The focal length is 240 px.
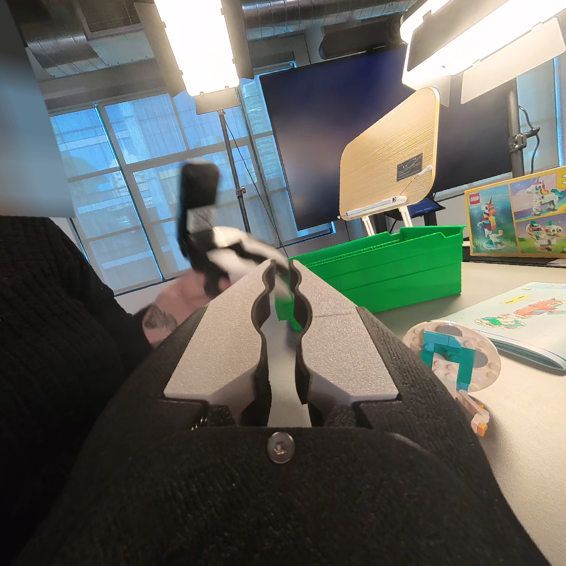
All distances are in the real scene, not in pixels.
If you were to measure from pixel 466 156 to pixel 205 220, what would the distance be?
2091mm

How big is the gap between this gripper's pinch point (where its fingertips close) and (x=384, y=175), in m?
0.588

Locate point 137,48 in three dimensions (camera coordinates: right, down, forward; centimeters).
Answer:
(-115.3, -185.3, 187.9)

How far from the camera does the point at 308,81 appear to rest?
1.479 m

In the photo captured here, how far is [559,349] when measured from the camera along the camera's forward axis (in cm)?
19.6

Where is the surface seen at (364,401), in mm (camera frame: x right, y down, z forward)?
(22, 31, 63)

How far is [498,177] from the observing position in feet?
10.599

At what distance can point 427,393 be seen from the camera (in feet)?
0.212

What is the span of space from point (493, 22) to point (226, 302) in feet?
2.094

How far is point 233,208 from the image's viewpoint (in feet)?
9.497

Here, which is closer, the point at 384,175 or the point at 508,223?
the point at 508,223

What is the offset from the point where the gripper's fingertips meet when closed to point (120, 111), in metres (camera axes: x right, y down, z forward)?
(-1.757, -1.833, 2.409)

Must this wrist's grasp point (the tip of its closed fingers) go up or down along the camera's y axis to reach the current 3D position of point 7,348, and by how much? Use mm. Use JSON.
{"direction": "down", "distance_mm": 67}

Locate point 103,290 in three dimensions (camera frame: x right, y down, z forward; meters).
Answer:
(-0.285, 0.011, 0.377)

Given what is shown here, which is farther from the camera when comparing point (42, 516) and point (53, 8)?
point (53, 8)

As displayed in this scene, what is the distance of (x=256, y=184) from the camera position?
2.920 metres

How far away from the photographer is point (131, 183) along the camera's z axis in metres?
2.697

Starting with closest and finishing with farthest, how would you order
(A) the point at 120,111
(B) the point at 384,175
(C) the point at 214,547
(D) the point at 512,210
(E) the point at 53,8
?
1. (C) the point at 214,547
2. (D) the point at 512,210
3. (B) the point at 384,175
4. (E) the point at 53,8
5. (A) the point at 120,111

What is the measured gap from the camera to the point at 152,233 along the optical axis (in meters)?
2.819

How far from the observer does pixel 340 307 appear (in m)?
0.095

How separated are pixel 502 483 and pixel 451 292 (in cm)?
28.7

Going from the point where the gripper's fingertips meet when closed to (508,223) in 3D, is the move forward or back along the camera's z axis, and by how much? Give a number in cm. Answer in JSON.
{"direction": "forward", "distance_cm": 28.7}

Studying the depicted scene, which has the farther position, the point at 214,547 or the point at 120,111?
the point at 120,111

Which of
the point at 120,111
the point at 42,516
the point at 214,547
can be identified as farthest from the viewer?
the point at 120,111

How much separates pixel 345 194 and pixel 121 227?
9.511 ft

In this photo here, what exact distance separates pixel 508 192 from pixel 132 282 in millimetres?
3310

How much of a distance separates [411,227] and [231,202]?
2702 millimetres
